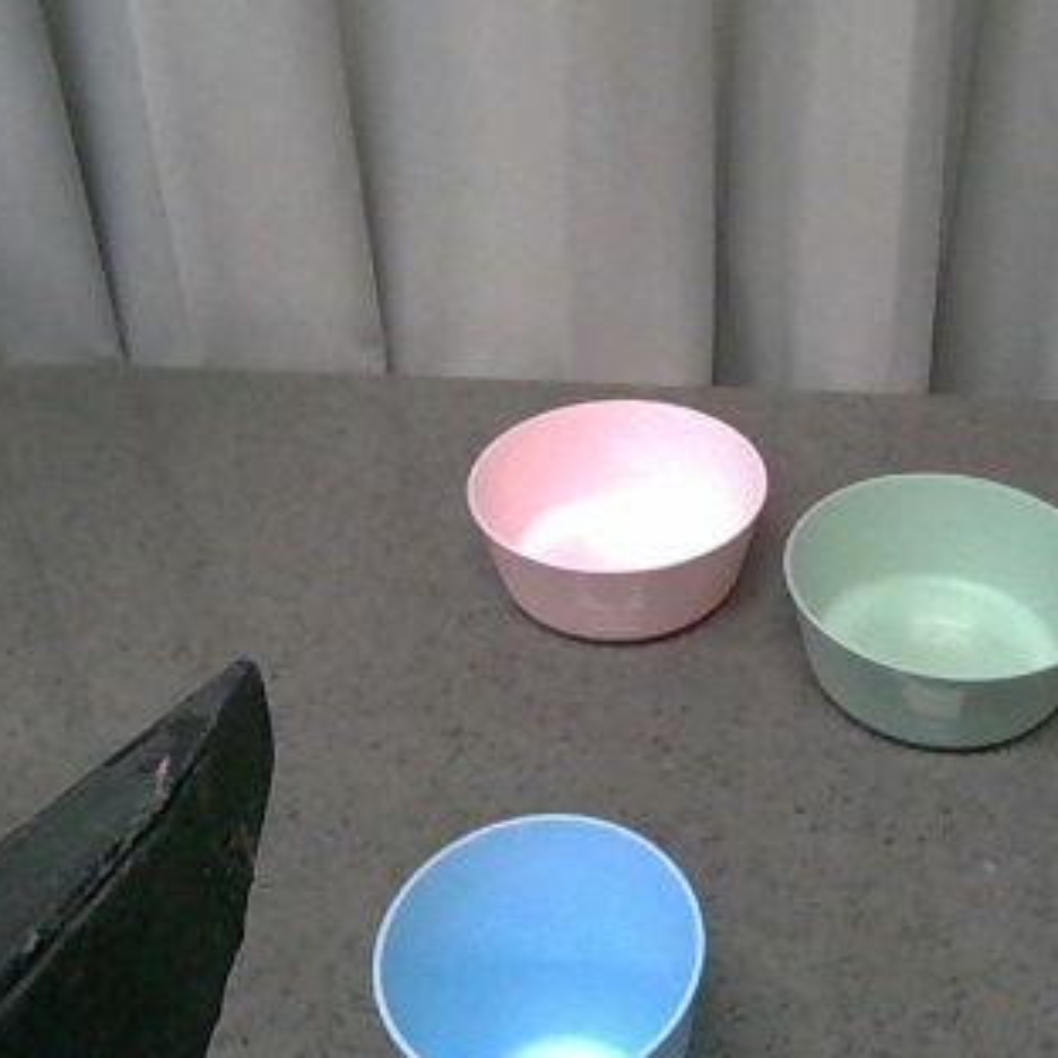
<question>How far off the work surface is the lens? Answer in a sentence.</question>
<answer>The camera is at 351 mm.</answer>
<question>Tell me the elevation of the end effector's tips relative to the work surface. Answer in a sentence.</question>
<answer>I'd estimate 282 mm.</answer>
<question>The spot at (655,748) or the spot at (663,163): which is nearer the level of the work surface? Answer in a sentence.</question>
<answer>It's the spot at (655,748).</answer>
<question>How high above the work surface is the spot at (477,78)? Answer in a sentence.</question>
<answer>Its height is 161 mm.</answer>
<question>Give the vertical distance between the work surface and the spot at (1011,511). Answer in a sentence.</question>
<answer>It's 41 mm up.</answer>
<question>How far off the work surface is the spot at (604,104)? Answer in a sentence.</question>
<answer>It's 155 mm up.</answer>
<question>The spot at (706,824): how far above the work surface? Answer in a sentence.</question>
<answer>It's 0 mm up.</answer>
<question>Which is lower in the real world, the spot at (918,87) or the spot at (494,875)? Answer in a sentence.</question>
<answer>The spot at (494,875) is lower.</answer>
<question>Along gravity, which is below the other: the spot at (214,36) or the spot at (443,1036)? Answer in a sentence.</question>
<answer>It's the spot at (443,1036).</answer>
